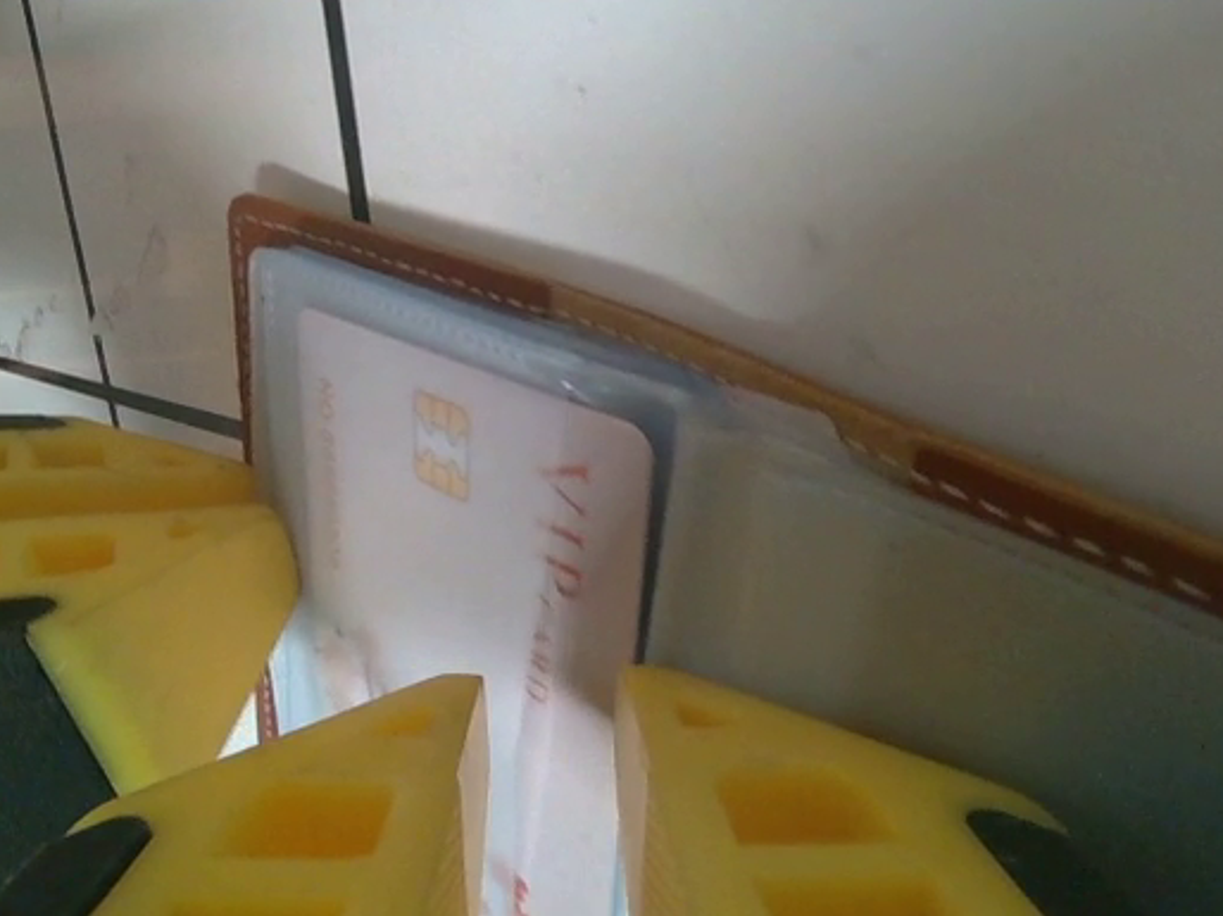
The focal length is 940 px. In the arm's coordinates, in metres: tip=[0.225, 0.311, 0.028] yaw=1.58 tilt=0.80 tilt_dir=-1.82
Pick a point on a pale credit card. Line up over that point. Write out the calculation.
Pale credit card: pixel (474, 536)
Going straight down, the gripper lands at: (585, 698)
Gap right in the picture ≈ -0.016 m
Gap up in the picture ≈ 0.014 m
Picture right, in the arm's axes = (cos(yaw), sin(yaw)) = (cos(1.58), sin(1.58)) = (-0.009, 1.000)
Picture up, in the arm's axes = (-sin(yaw), cos(yaw)) = (-1.000, -0.009)
Move = gap right * picture right + gap up * picture up = -0.016 * (-0.009, 1.000) + 0.014 * (-1.000, -0.009) = (-0.014, -0.016) m
New position = tip + move = (0.225, 0.311) + (-0.014, -0.016) = (0.211, 0.295) m
Length of the move = sqrt((-0.014)^2 + (-0.016)^2) = 0.021 m
Lined up before the move (within 0.02 m)? 0.021 >= 0.02, so no
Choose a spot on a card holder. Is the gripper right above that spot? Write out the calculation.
Card holder: pixel (867, 572)
Going straight down, the gripper lands at: (585, 698)
Gap right in the picture ≈ 0.025 m
Gap up in the picture ≈ 0.021 m
Picture right, in the arm's axes = (cos(yaw), sin(yaw)) = (cos(1.58), sin(1.58)) = (-0.009, 1.000)
Picture up, in the arm's axes = (-sin(yaw), cos(yaw)) = (-1.000, -0.009)
Move = gap right * picture right + gap up * picture up = 0.025 * (-0.009, 1.000) + 0.021 * (-1.000, -0.009) = (-0.021, 0.025) m
New position = tip + move = (0.225, 0.311) + (-0.021, 0.025) = (0.204, 0.336) m
Length of the move = sqrt((-0.021)^2 + 0.025^2) = 0.033 m
Lined up (within 0.02 m)? 0.033 >= 0.02, so no
